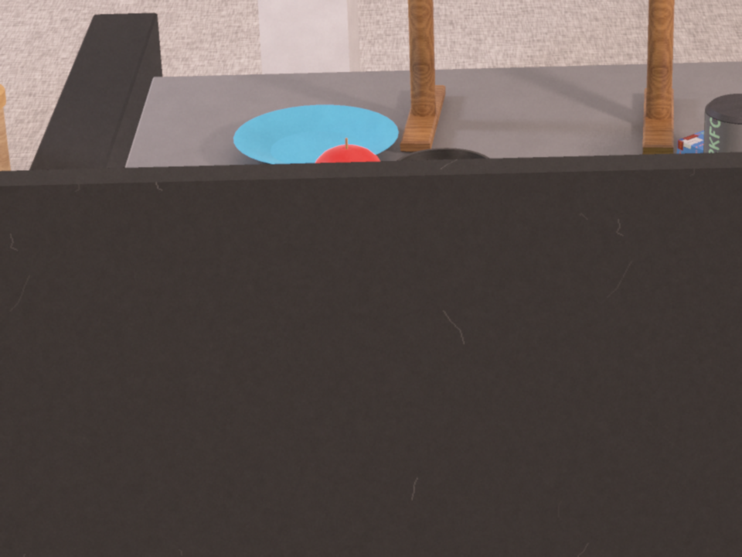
Identify whichever of the plate at <312, 133> and point <734, 141> lies farther from the camera. The plate at <312, 133>.
Does point <421, 33> lie farther from the camera than point <8, 296>? True or false? True.
Tell me the distance from the viewpoint to point <595, 75>. Measure in m. 2.29 m.
What's nearer the camera in this picture, point <255, 401> or point <285, 121>? Point <255, 401>.
Depth to point <675, 57>, please. Measure in m. 4.17 m.
Point <675, 57> from the plate at <312, 133>, distance? Measure in m. 2.13 m.
